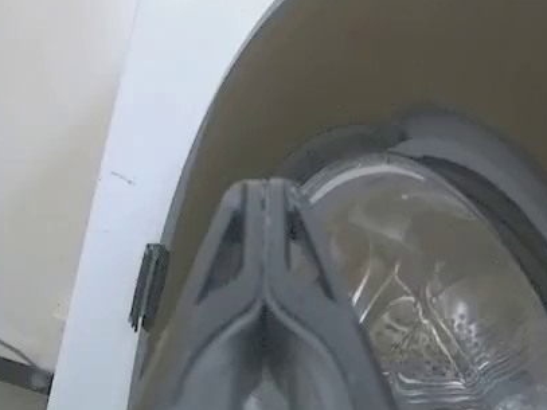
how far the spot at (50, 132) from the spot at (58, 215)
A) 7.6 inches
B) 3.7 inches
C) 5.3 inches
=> C
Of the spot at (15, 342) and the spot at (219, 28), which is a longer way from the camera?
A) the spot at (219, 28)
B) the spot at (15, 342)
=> B
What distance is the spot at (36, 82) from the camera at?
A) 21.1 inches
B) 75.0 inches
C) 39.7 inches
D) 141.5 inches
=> C
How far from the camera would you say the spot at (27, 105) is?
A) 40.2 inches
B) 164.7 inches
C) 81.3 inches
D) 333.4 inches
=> A
